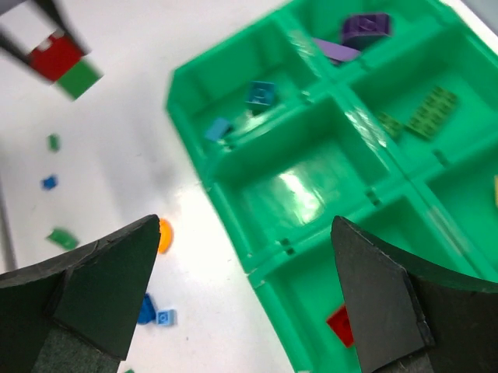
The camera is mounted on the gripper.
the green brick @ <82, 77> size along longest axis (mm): 29
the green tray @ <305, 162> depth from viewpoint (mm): 376
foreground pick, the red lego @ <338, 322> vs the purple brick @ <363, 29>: red lego
